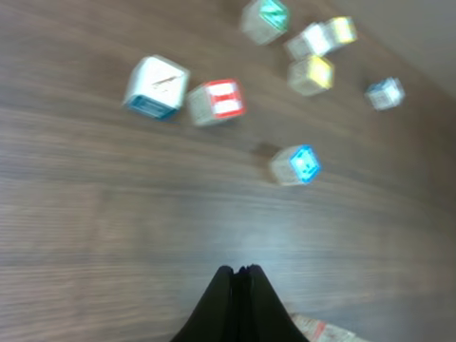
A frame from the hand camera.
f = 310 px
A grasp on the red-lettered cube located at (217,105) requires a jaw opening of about 1.3 in.
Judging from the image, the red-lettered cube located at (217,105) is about 1.8 in long.
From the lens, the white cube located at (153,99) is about 8.4 in away.
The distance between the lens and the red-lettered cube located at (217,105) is 9.7 in.
